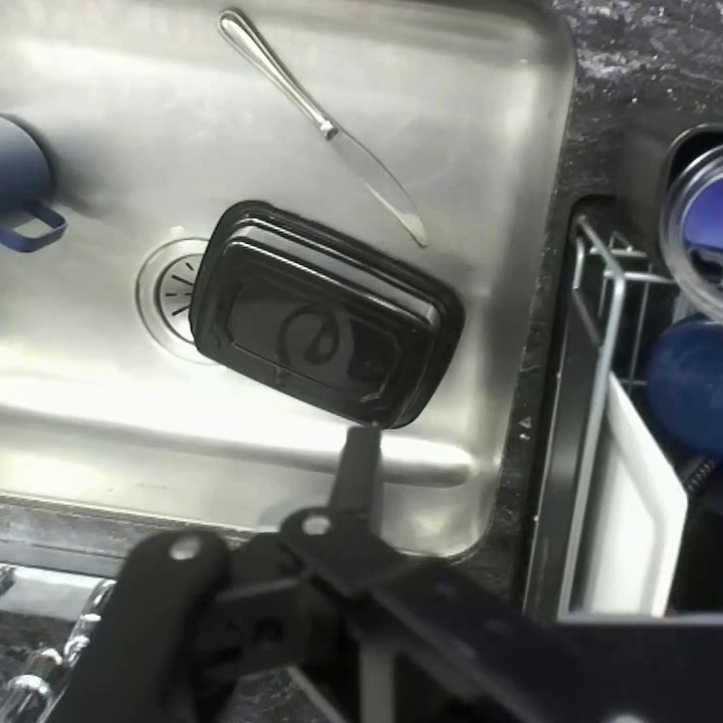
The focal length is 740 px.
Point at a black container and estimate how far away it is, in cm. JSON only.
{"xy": [320, 316], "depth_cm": 59.1}
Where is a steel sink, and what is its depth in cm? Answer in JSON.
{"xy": [90, 71], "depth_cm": 55.7}
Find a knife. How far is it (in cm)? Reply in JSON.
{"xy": [326, 127], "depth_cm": 56.3}
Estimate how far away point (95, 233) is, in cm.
61.0
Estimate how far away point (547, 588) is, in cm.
43.4
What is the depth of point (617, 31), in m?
0.413
